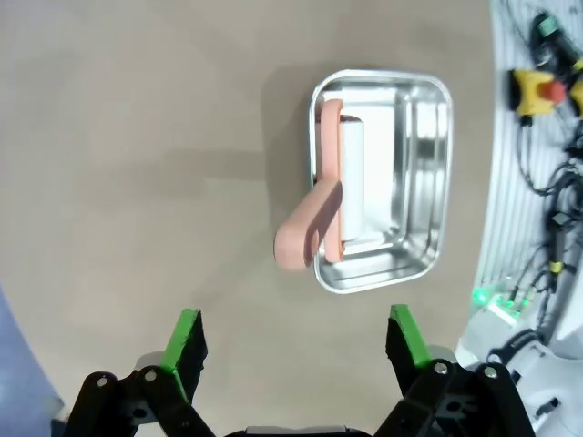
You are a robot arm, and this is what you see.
Measured from the camera, the steel pan located at [435, 165] is 28.0 centimetres away.
Measured from the camera, the table located at [137, 181] is 26.9 centimetres away.
Measured from the camera, the point at [531, 236] is 60.9 centimetres away.
Measured from the camera, the pink-handled roller located at [329, 196] is 20.7 centimetres away.
Measured from the camera, the point at [46, 358] is 30.6 centimetres away.
Measured from the camera, the point at [475, 269] is 39.7 centimetres away.
In this image, the depth of the point at [496, 398] is roughly 8.2 centimetres.
